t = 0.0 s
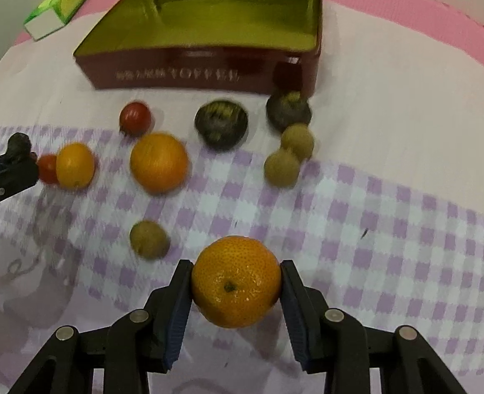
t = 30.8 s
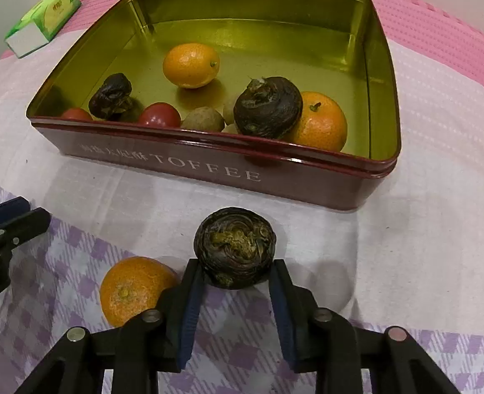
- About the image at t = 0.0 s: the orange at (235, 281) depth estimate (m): 0.095
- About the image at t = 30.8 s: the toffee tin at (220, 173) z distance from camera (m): 0.132
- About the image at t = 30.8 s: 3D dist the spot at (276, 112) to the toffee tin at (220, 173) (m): 0.043
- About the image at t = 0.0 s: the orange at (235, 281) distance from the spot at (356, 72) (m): 0.214
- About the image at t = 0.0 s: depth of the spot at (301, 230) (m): 0.162
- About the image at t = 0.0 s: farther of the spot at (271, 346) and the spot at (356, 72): spot at (356, 72)
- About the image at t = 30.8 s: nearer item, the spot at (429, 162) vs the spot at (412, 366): spot at (412, 366)
